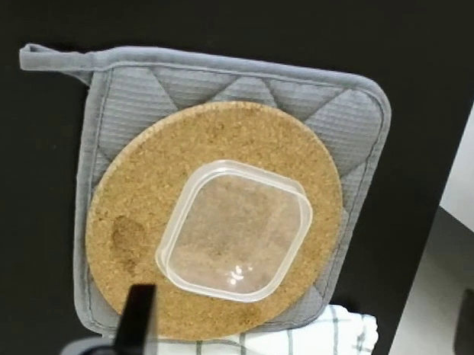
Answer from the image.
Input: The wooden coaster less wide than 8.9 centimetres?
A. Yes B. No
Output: B.
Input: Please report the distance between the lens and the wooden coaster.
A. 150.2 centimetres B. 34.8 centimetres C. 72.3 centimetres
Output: B.
